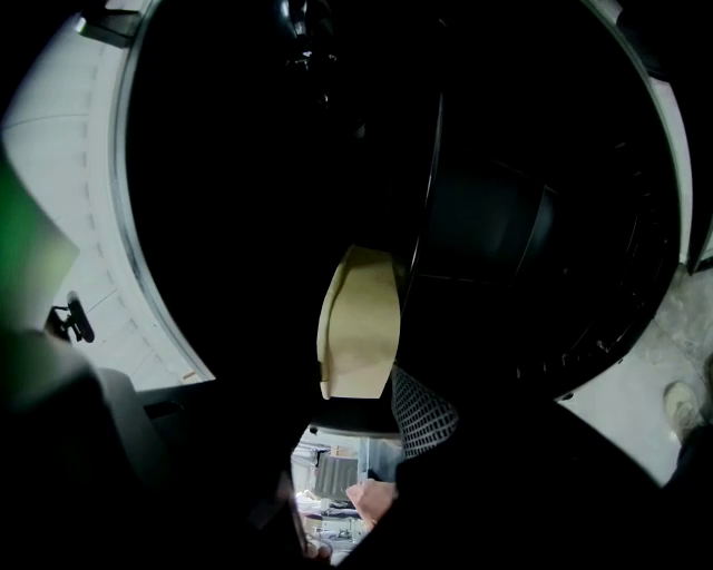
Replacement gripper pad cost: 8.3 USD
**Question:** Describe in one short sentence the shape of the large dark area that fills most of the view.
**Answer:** It is roughly round, with a curved outline on the left and right.

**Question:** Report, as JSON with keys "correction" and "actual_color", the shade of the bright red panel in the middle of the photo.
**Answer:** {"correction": "The panel in the middle is not bright red.", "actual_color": "pale yellow or beige"}

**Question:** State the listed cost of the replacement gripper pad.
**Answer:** 8.3 USD

**Question:** What is the direct line distance between the spot @ column 359, row 323 and the spot at pixel column 334, row 372?
**Answer:** 3.1 cm

**Question:** How far into the scene is the spot @ column 359, row 323, counting from the camera?
**Answer:** 8.1 cm

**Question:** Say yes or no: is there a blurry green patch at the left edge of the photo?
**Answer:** Yes, there is.

